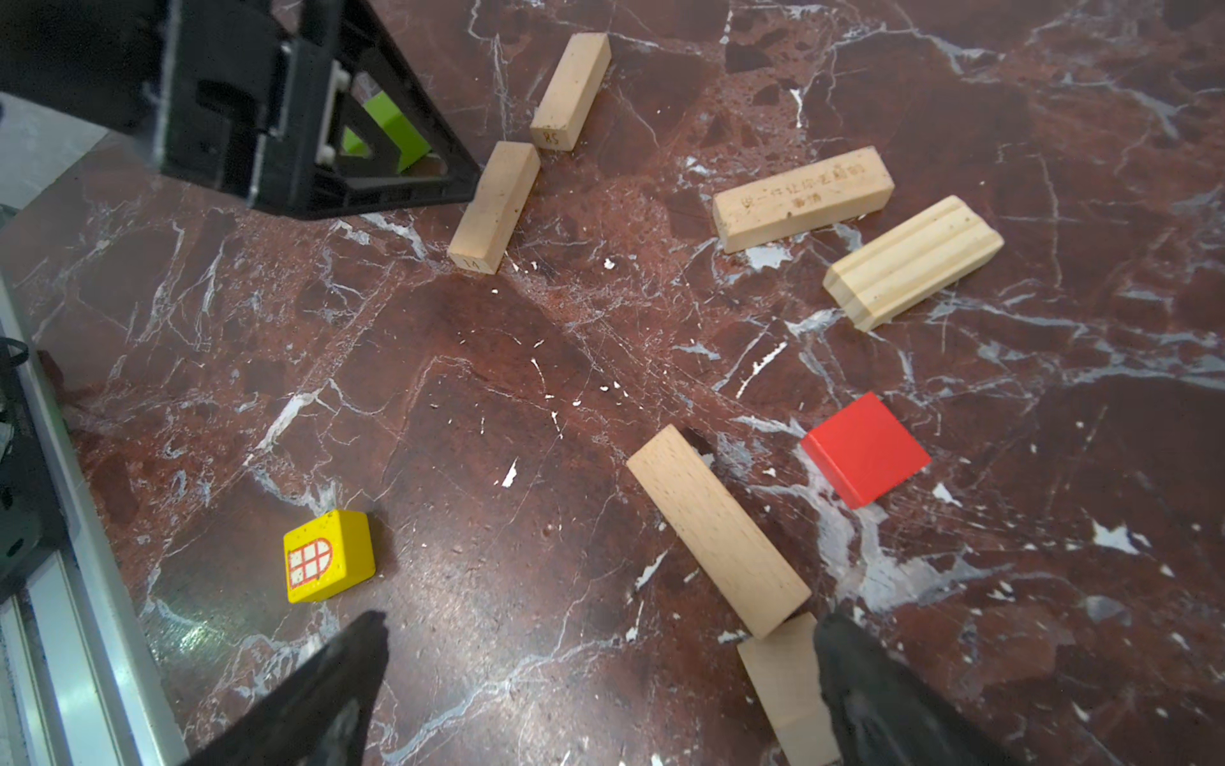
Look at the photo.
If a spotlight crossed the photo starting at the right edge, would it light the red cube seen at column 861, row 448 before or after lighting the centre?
before
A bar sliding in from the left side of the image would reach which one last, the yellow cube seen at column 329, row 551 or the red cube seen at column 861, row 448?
the red cube
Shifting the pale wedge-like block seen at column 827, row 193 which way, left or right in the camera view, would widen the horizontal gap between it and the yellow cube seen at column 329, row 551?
right
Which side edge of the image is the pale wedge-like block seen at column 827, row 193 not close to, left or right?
left
